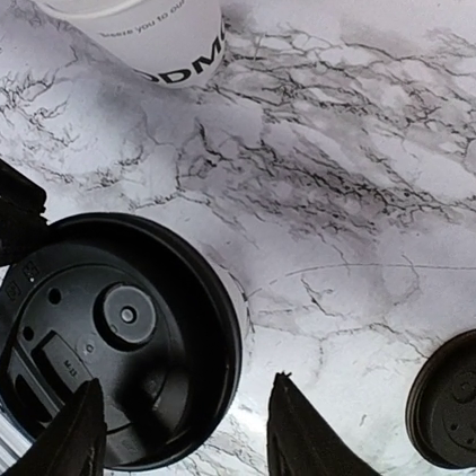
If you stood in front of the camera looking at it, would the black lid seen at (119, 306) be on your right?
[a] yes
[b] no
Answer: [a]
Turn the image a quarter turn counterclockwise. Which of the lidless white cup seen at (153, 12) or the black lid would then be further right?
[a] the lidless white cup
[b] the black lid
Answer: [b]
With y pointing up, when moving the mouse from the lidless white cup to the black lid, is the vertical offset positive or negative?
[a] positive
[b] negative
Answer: [b]
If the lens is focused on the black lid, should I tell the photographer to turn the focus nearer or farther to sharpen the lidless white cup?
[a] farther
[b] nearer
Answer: [a]
